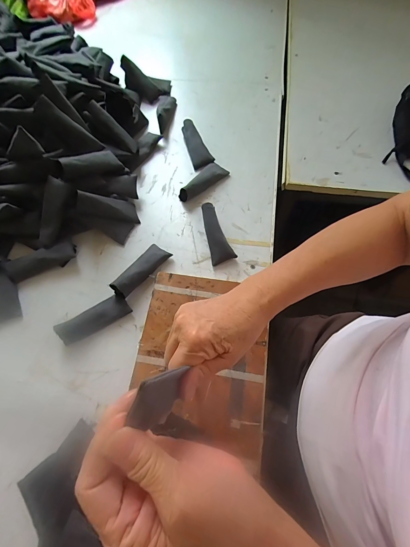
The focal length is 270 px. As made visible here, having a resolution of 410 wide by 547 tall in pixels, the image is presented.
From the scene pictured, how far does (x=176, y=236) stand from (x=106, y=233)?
0.398 feet

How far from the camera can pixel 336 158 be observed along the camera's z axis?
52.0 centimetres

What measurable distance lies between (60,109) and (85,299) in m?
0.31

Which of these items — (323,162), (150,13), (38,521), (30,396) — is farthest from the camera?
(150,13)

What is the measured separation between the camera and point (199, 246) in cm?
46.1

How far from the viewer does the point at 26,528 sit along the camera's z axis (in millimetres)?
318

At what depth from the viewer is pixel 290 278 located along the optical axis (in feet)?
0.86

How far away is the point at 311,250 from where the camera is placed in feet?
0.91

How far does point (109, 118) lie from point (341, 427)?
59.0 centimetres

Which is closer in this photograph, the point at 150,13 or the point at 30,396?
the point at 30,396

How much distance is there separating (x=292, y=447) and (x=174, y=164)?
53.9 cm

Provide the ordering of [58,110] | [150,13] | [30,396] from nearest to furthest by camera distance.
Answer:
[30,396], [58,110], [150,13]

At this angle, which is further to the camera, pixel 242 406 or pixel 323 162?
pixel 323 162

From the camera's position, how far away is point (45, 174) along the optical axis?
1.421ft

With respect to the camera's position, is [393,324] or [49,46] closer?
[393,324]

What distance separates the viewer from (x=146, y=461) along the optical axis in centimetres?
14.4

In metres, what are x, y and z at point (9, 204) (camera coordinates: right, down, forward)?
(-0.304, -0.107, 0.416)

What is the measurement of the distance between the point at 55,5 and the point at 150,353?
980mm

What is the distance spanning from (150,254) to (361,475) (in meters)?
0.38

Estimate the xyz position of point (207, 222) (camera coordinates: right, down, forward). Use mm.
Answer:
(4, -85, 450)

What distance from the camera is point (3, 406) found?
14.63 inches

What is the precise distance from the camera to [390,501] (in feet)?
0.70

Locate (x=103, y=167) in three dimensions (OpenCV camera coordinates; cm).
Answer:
(-17.0, -17.9, 44.9)
